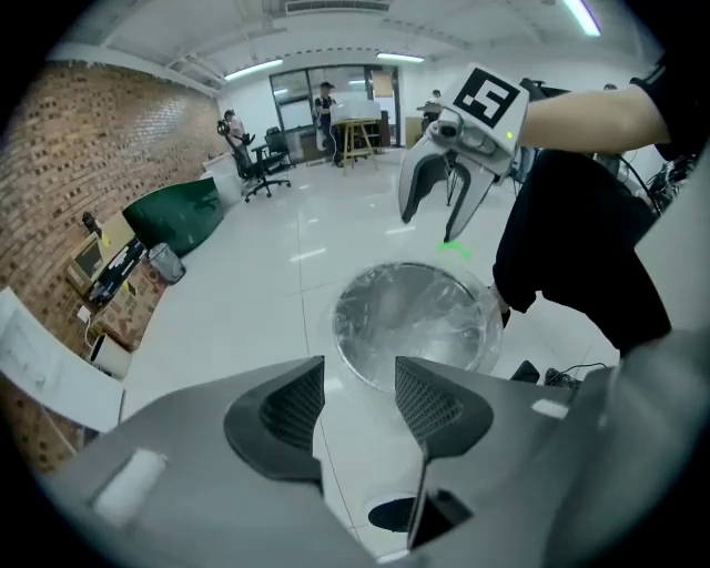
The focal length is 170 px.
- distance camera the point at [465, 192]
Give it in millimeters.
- Somewhere near 154 mm.
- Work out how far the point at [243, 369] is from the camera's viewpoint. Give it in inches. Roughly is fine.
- About 19 in.
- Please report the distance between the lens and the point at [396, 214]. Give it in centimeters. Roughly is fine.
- I'd say 111 cm.
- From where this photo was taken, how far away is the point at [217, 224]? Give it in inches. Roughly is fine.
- Close to 61 in.
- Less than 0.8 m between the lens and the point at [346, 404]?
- yes
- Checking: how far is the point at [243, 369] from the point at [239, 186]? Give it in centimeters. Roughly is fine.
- About 272 cm, straight-line.
